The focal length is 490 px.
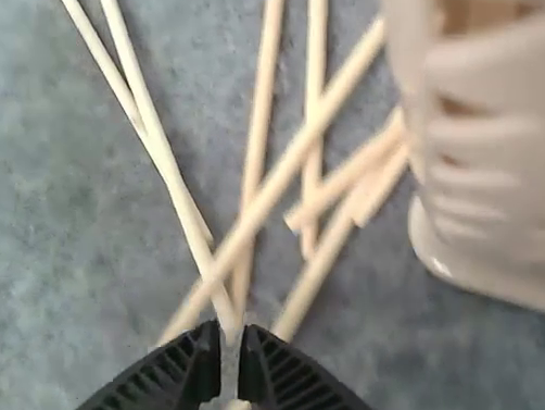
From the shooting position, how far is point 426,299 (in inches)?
5.48

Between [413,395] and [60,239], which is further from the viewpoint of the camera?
[60,239]

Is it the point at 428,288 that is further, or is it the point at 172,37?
the point at 172,37

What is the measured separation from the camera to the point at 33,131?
0.206m

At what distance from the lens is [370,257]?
147 mm

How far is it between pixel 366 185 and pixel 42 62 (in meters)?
0.152

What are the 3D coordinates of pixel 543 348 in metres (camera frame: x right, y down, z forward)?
(0.070, 0.037, 0.128)

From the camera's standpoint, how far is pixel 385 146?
148 millimetres

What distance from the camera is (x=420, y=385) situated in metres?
0.136

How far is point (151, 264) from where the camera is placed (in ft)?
0.565

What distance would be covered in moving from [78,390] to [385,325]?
0.113 m

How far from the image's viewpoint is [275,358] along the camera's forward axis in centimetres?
10.9

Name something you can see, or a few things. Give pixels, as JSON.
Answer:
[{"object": "basket wall", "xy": [514, 183]}]

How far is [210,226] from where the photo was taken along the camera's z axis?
168 millimetres

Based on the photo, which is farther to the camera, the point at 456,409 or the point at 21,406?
the point at 21,406

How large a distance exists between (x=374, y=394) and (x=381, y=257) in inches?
1.56

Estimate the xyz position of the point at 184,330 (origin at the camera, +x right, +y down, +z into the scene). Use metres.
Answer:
(-0.030, 0.042, 0.164)

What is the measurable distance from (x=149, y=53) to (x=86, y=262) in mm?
84
